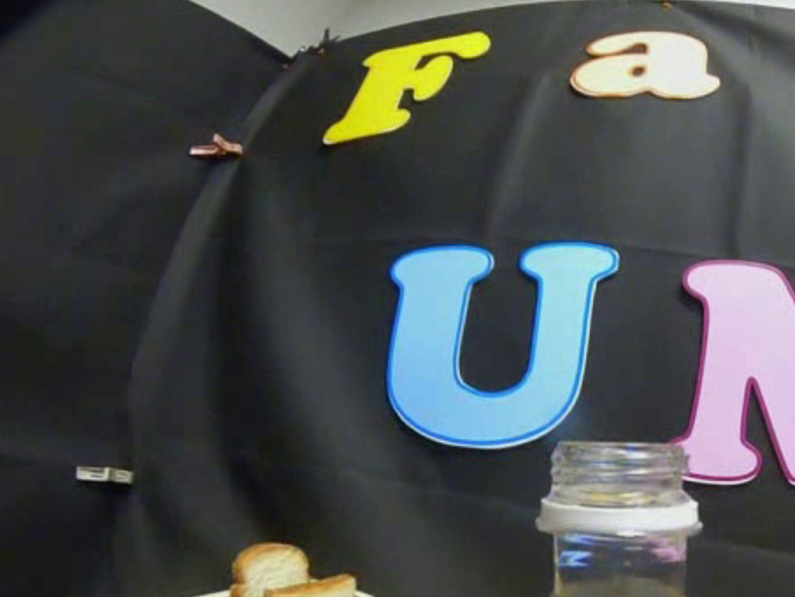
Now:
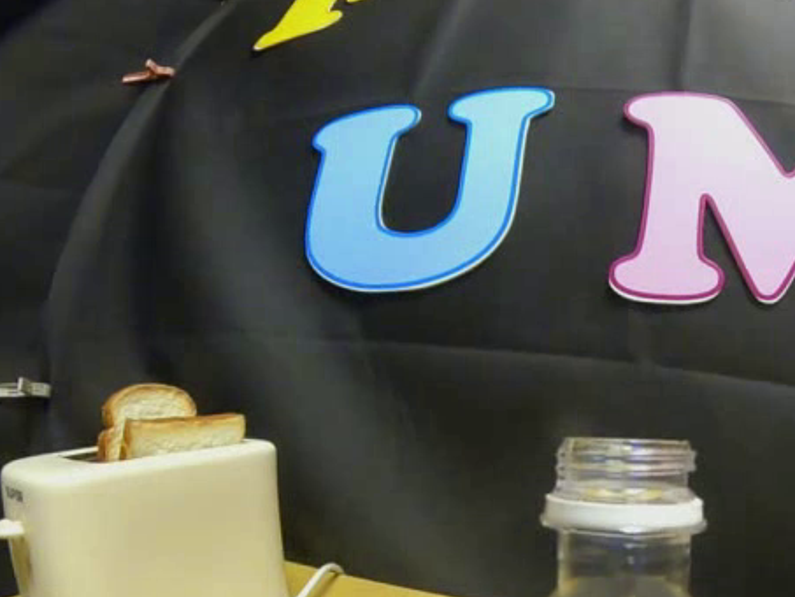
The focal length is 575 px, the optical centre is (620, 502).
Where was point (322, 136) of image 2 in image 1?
[399, 268]
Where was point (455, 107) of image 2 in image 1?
[526, 259]
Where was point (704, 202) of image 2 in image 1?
[750, 386]
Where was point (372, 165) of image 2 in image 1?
[449, 313]
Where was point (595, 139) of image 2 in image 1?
[655, 308]
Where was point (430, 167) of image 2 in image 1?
[504, 322]
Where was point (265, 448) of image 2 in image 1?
out of view
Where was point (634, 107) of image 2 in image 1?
[692, 277]
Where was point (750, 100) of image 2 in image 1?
out of view
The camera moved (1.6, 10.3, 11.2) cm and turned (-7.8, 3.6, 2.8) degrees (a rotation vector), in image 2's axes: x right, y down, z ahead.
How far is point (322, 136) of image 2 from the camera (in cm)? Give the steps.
Same point in image 1: (399, 268)
Lens distortion: too large to triangulate
Depth ≈ 54.3 cm
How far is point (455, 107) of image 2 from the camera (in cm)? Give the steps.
Same point in image 1: (526, 259)
Lens distortion: too large to triangulate
Depth ≈ 51.9 cm
